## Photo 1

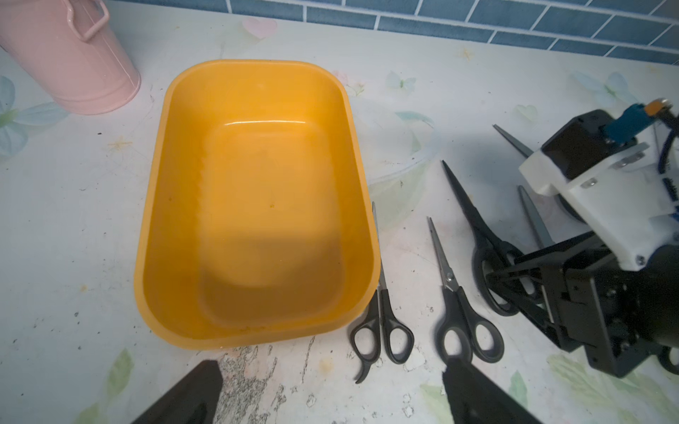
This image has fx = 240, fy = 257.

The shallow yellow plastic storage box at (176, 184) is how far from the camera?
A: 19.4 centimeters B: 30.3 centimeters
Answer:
A
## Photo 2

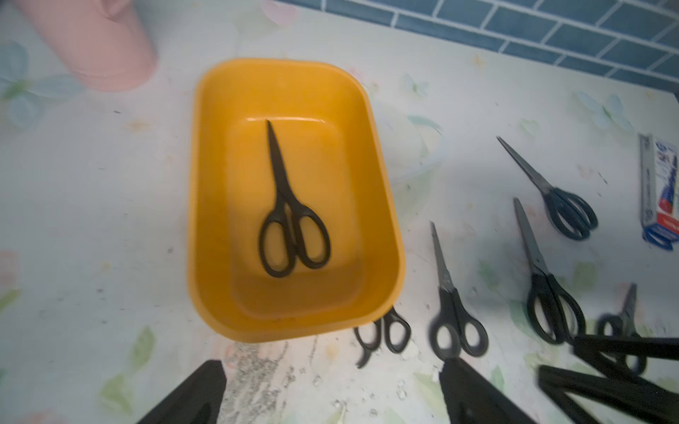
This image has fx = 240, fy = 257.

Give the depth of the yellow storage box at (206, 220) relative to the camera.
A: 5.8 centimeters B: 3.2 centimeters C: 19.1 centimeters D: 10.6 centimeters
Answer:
C
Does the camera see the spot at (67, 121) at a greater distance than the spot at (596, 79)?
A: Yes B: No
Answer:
B
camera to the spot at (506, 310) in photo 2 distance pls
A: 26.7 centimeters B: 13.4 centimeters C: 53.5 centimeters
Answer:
A
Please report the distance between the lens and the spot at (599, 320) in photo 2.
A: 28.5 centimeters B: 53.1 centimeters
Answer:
A
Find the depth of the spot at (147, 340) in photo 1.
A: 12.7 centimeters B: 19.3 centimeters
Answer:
B
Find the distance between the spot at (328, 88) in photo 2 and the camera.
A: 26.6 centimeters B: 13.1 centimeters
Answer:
A
